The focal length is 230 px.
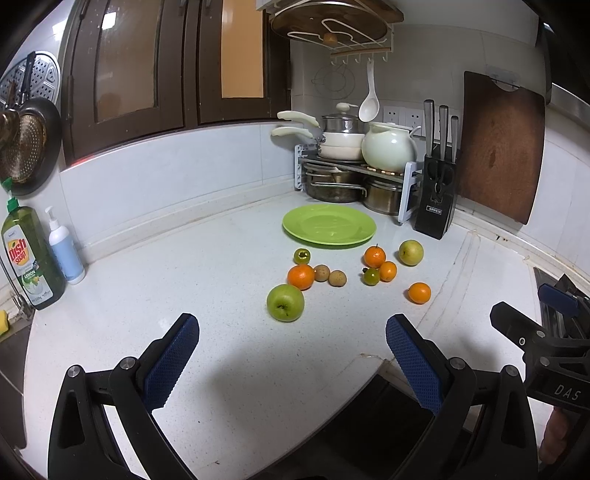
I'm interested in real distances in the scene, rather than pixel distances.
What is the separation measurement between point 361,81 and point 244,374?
0.825 metres

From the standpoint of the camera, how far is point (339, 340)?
0.264m

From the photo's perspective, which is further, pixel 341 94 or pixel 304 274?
pixel 341 94

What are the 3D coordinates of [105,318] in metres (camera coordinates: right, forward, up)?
(-0.317, 0.273, -0.116)

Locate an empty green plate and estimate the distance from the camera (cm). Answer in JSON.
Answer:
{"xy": [329, 225], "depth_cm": 53.9}

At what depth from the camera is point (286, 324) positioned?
29.1 centimetres

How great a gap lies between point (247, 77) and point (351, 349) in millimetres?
797

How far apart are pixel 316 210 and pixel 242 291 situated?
0.335 meters

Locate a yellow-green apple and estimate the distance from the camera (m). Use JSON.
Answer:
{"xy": [410, 252], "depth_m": 0.376}

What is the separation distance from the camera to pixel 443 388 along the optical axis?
52mm

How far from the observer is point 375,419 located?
18.4 centimetres

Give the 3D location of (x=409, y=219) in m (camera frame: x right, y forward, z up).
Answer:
(0.338, 0.593, 0.089)

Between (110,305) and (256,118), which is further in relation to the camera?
(256,118)

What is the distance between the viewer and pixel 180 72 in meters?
0.430

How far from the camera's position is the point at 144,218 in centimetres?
49.7

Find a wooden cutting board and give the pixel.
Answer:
(502, 148)

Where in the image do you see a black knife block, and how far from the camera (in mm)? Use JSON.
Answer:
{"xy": [437, 207], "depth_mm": 466}

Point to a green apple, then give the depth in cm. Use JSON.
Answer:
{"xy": [285, 303], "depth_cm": 27.5}

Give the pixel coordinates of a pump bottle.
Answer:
[66, 247]

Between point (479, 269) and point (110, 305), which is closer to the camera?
point (110, 305)

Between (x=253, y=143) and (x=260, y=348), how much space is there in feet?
1.920

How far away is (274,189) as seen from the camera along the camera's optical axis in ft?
2.418

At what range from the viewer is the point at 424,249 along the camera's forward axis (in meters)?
0.448
